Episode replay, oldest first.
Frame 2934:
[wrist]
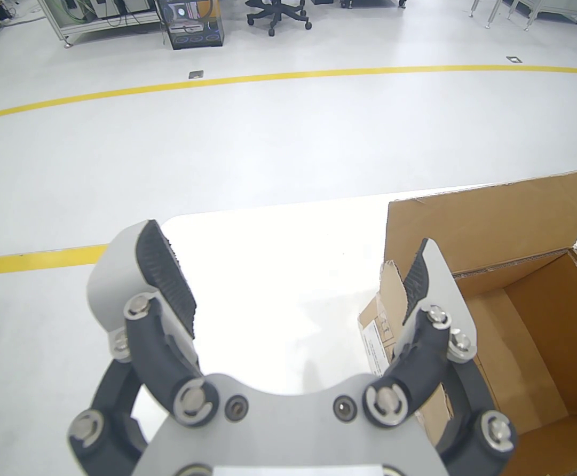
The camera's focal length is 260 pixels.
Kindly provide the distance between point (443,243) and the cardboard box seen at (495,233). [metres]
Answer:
Roughly 0.072 metres in a straight line.
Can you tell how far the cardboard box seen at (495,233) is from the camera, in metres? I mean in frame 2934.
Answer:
The camera is 0.300 metres from the cardboard box seen at (495,233).
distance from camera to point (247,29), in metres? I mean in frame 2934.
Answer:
Its depth is about 2.450 metres.
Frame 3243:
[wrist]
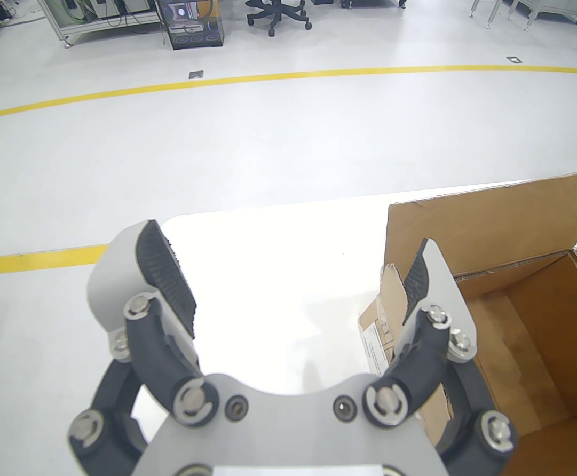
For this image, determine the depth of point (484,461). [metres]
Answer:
0.064 metres, roughly.
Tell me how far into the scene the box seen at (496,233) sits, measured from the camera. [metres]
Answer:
0.297 metres.
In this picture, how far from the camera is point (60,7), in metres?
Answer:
Roughly 2.174 metres.
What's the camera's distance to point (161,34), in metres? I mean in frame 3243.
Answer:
Close to 2.448 metres.
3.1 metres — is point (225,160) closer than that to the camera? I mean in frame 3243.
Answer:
Yes.
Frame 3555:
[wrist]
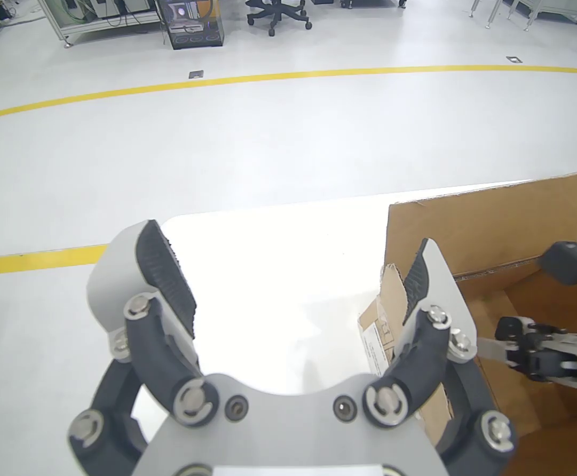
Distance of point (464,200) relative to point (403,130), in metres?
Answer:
Straight line: 1.637 metres.
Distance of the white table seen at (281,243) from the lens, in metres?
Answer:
Its depth is about 0.537 metres.
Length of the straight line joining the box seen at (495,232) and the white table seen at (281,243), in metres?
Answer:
Just about 0.359 metres.
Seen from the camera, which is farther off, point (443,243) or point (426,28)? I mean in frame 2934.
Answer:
Probably point (426,28).
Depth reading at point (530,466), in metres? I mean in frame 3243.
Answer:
The camera is 0.259 metres from point (530,466).
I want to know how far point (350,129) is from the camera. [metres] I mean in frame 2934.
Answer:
Roughly 1.645 metres from the viewpoint.
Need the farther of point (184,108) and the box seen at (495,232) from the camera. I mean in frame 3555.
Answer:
Farther: point (184,108)
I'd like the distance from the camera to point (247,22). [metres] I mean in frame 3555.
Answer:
The depth is 2.517 metres.
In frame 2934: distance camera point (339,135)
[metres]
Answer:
That's 1.615 metres.
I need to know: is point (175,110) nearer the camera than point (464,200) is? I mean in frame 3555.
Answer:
No.
